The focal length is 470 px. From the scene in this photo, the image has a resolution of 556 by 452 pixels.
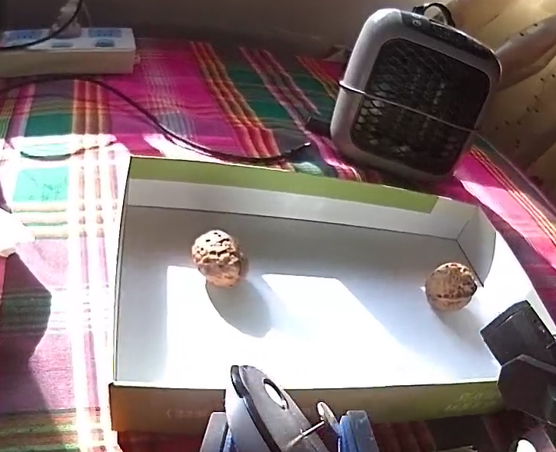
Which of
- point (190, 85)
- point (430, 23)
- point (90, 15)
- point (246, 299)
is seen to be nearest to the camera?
point (246, 299)

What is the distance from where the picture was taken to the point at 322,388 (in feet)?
0.54

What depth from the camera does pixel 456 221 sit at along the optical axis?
32.6cm

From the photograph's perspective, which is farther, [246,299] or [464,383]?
[246,299]

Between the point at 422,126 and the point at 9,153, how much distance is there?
0.996 ft

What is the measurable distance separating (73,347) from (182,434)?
63 mm

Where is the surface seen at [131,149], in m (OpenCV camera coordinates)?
(-0.101, -0.055, 0.317)

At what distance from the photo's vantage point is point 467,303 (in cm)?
26.6

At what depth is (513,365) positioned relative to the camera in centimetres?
14.7

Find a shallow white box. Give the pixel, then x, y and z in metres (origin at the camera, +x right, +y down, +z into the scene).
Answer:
(279, 179), at (0.001, -0.028, 0.280)

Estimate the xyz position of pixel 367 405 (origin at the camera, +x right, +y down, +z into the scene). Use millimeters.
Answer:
(37, 73, 182)

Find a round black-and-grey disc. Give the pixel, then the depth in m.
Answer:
(279, 450), 0.098 m

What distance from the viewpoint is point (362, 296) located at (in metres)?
0.26

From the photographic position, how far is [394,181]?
1.248ft

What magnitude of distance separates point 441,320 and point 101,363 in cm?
19.1

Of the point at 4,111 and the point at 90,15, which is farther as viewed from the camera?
the point at 90,15

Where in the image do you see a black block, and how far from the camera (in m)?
[515, 326], 0.158 m

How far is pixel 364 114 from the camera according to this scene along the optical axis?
358mm

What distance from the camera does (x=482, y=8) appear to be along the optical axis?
0.58m

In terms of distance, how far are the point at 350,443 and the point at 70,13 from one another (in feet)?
1.51
